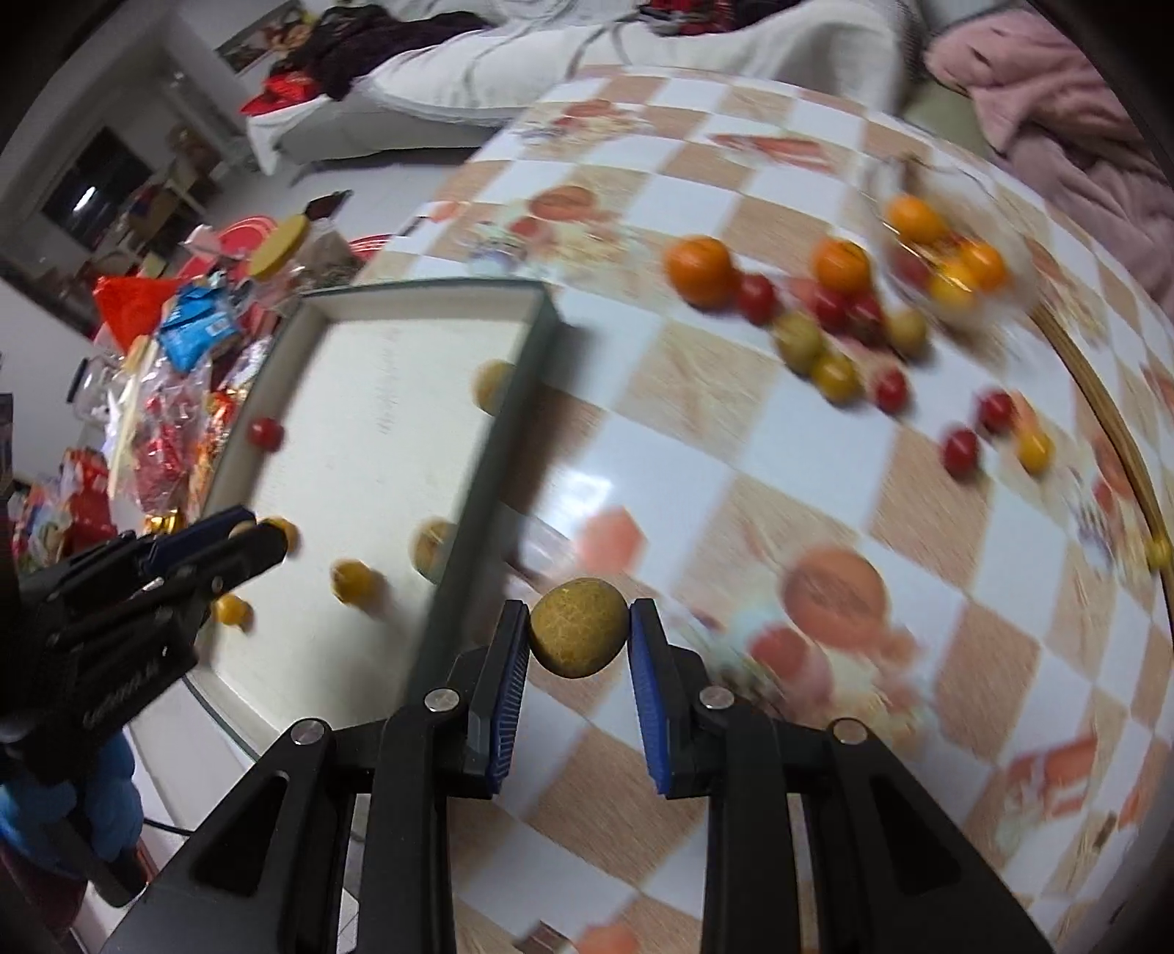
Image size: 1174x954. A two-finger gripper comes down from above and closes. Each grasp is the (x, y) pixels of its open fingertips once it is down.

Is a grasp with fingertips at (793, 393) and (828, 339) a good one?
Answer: Yes

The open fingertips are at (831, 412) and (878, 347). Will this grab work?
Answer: No

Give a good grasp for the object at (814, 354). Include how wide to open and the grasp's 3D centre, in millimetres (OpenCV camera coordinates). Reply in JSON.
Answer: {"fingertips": [[787, 393], [836, 343]], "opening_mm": 43, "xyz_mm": [114, -64, 189]}

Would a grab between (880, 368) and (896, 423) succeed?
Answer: Yes

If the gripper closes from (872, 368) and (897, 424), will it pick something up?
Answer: Yes

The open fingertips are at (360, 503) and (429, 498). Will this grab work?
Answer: No

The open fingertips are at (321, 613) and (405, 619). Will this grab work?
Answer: No

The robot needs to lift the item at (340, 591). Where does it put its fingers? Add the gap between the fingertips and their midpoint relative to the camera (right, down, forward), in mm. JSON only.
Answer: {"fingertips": [[356, 625], [369, 545]], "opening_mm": 43, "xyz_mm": [-110, 43, 212]}

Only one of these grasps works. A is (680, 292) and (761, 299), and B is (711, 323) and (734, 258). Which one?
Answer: B

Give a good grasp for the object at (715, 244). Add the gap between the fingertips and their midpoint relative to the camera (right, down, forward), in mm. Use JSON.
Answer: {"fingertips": [[652, 290], [789, 303]], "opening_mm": 73, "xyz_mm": [76, -107, 210]}

